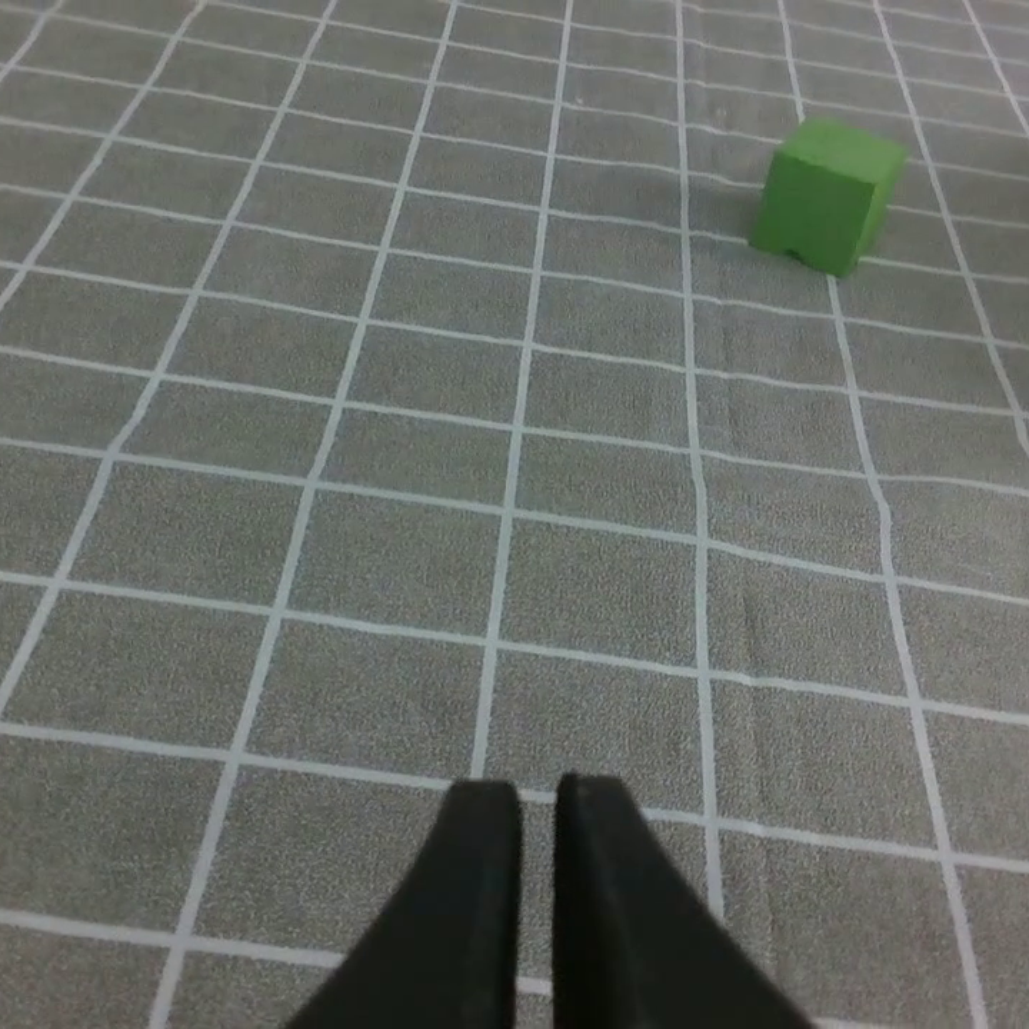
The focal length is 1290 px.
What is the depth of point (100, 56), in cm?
47.7
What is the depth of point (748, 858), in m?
0.25
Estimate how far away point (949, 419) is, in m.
0.37
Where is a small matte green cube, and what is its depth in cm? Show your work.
Position in the image: (835, 166)
Endpoints: (802, 260), (850, 126)
Apparent size = sqrt((850 - 802)**2 + (260 - 126)**2) = 142 px
Real size ~ 4.9 cm
Distance = focal length * real size / apparent size = 1290 * 4.9 / 142 = 44.5 cm
